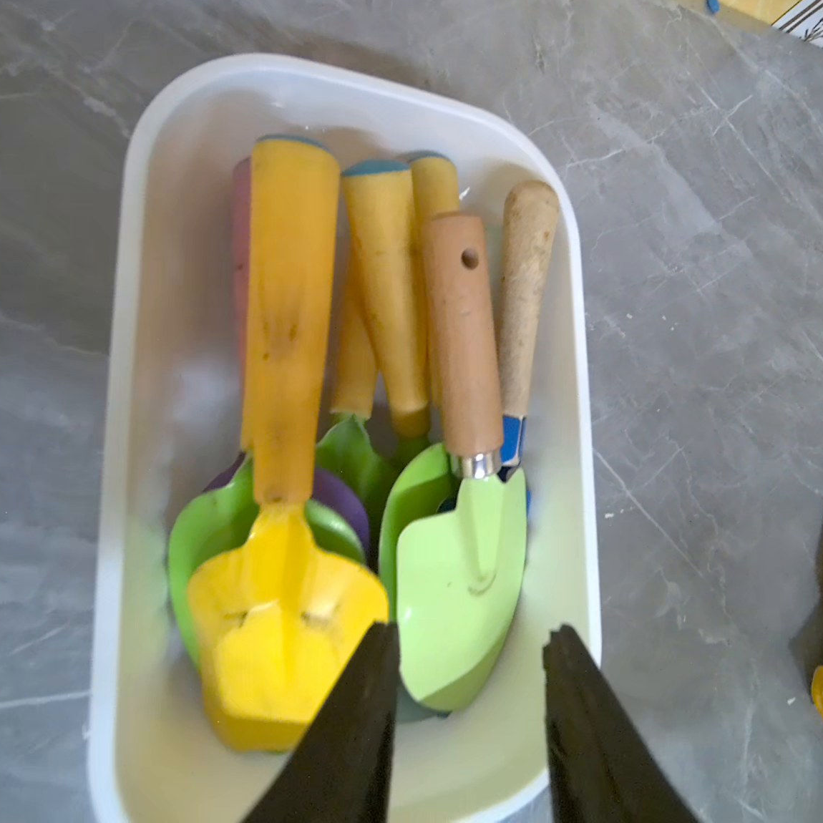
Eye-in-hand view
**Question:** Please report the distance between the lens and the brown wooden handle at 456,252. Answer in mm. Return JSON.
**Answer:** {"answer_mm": 163}

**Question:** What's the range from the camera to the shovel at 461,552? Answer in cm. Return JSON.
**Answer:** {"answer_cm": 17.7}

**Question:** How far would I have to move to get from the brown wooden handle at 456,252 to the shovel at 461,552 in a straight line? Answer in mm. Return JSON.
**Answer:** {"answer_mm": 101}

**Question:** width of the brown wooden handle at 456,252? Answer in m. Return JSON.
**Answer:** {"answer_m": 0.021}

